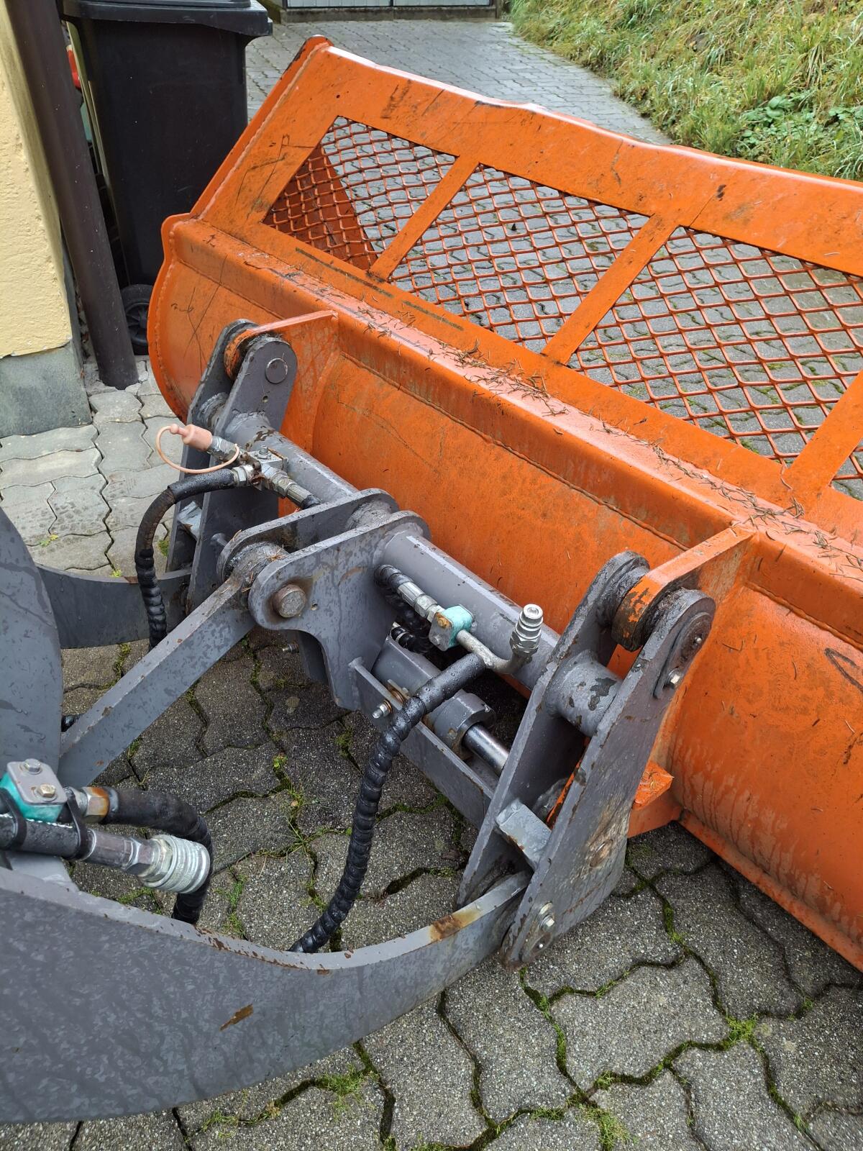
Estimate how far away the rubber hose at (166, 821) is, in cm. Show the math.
Edges: (107, 788), (201, 912)
Physical size ~ 13.0 cm
Size in the image = sqrt((201 - 107)**2 + (912 - 788)**2) = 156 px
Focal length ~ 830 px
Distance = focal length * physical size / size in the image = 830 * 13.0 / 156 = 69.2 cm
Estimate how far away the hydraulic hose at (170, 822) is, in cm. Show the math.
Edges: (107, 788), (202, 910)
Physical size ~ 13.0 cm
Size in the image = sqrt((202 - 107)**2 + (910 - 788)**2) = 155 px
Distance = focal length * physical size / size in the image = 830 * 13.0 / 155 = 69.6 cm
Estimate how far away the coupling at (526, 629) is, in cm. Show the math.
Edges: (533, 603), (519, 660)
Physical size ~ 5.6 cm
Size in the image = sqrt((533 - 519)**2 + (660 - 603)**2) = 59 px
Distance = focal length * physical size / size in the image = 830 * 5.6 / 59 = 78.8 cm
